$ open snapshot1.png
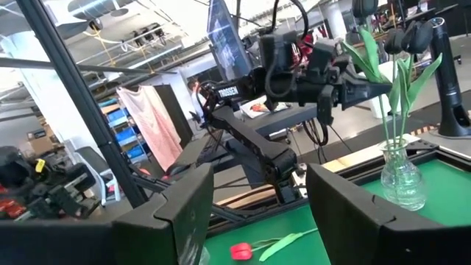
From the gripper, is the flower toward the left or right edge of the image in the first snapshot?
Right.
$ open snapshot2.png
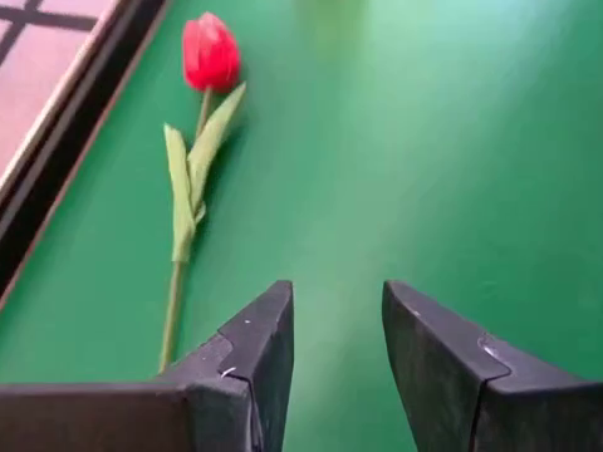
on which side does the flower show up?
Left.
